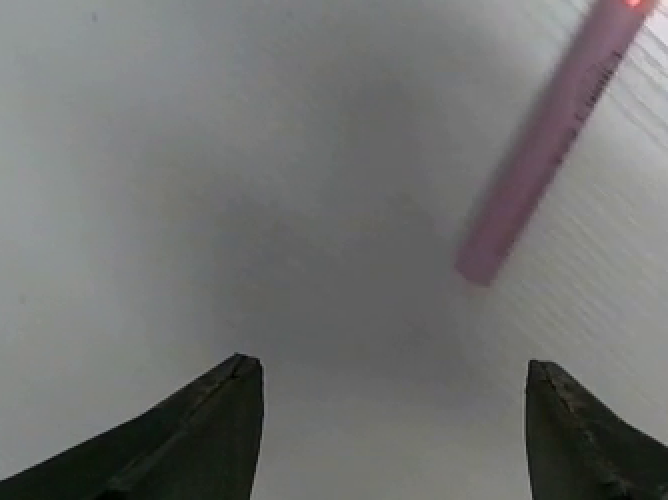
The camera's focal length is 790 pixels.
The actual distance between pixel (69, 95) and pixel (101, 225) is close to 1.4 inches.
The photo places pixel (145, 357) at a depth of 9.4 inches.
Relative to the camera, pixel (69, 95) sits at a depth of 8.6 inches.
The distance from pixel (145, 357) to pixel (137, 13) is 3.8 inches.
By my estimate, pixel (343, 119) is 8.0 inches from the camera.
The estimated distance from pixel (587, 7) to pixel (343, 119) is 2.6 inches.
